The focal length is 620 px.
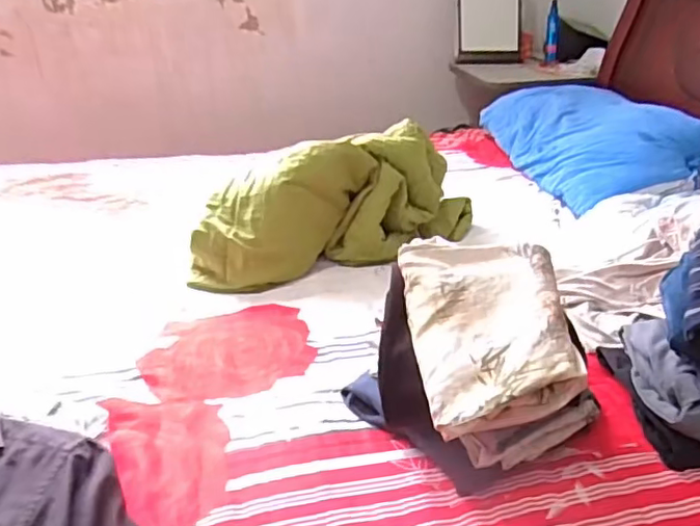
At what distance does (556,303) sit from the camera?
660 mm

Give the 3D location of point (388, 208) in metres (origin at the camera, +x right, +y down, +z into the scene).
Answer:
(0.078, -0.094, 1.153)

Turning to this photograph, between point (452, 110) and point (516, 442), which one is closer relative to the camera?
point (516, 442)

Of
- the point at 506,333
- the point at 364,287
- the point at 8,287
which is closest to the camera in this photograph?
the point at 506,333

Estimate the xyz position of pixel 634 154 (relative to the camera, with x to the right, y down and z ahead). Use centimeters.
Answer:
(61.6, -23.5, 129.3)

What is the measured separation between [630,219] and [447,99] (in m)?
1.322

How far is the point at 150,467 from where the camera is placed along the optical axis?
730 millimetres

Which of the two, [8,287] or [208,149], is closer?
[8,287]

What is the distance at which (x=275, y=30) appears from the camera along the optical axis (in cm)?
234.4

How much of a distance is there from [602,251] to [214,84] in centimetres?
169.2

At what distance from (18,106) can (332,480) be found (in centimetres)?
205.5

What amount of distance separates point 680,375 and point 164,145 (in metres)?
2.109

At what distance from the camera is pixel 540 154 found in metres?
1.550

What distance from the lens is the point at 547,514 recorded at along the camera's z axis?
0.597 meters

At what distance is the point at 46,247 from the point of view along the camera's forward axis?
4.432 feet

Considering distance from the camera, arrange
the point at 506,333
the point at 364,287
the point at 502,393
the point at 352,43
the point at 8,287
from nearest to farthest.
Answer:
1. the point at 502,393
2. the point at 506,333
3. the point at 364,287
4. the point at 8,287
5. the point at 352,43

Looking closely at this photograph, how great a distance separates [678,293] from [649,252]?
363mm

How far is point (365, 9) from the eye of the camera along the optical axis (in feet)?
7.530

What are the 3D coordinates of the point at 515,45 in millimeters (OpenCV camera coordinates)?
(586, -741, 2194)

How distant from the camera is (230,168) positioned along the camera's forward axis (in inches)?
65.84

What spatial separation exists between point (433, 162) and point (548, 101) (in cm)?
66.0

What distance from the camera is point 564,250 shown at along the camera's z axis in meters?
1.146

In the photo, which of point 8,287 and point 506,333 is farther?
point 8,287
